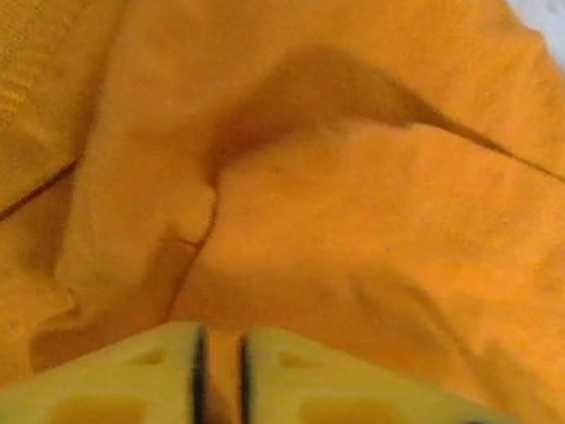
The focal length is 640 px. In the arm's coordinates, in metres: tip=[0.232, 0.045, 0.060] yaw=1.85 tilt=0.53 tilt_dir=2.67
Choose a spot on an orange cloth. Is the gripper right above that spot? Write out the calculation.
Orange cloth: pixel (202, 78)
Spot straight below the gripper: (142, 269)
Offset right in the image ≈ 0.013 m
Offset up in the image ≈ 0.040 m
Image right, in the arm's axes = (cos(yaw), sin(yaw)) = (cos(1.85), sin(1.85)) = (-0.276, 0.961)
Image up, in the arm's axes = (-sin(yaw), cos(yaw)) = (-0.961, -0.276)
Move = offset right × image right + offset up × image up = 0.013 × (-0.276, 0.961) + 0.040 × (-0.961, -0.276) = (-0.042, 0.001) m
Goal = tip + move = (0.232, 0.045) + (-0.042, 0.001) = (0.190, 0.046) m
Distance to move = √((-0.042)² + 0.001²) = 0.042 m
Lined up (within 0.02 m)? 0.042 ≥ 0.02, so no
